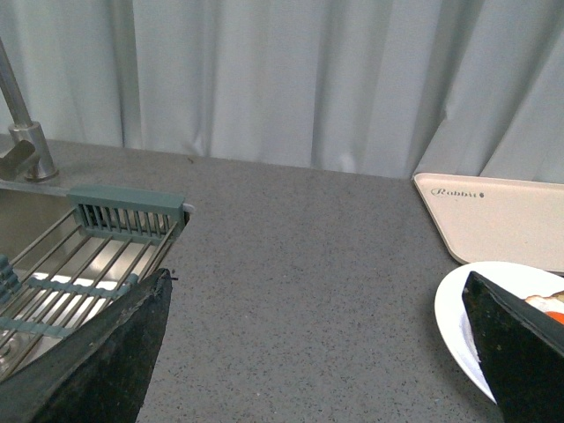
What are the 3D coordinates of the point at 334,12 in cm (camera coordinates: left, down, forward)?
(-8.4, -32.5, 55.6)

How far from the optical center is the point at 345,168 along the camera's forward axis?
2.309 ft

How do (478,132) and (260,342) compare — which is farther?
(478,132)

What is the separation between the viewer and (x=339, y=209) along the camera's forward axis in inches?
23.26

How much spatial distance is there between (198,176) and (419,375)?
19.18 inches

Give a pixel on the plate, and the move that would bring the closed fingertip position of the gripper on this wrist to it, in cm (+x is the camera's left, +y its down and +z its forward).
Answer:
[453,318], offset (-17.2, 9.0, 27.0)

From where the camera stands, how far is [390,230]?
1.797 feet

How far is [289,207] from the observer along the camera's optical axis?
586 millimetres

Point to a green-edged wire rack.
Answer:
(97,255)

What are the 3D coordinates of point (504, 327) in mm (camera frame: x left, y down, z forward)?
(-52, 26, 81)

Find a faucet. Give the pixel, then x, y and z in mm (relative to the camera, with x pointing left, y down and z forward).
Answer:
(23, 132), at (422, -137, 569)

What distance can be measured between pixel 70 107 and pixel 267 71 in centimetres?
40.9

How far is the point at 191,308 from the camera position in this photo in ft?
1.287

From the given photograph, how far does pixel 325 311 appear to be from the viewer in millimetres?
401

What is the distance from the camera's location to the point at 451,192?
663 millimetres

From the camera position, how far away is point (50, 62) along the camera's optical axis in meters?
0.647

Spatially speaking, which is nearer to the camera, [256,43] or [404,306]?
[404,306]

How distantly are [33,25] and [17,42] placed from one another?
5.2 cm

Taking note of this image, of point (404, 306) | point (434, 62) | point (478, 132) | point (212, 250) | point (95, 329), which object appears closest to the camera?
point (95, 329)

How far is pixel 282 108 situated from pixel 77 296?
17.51 inches
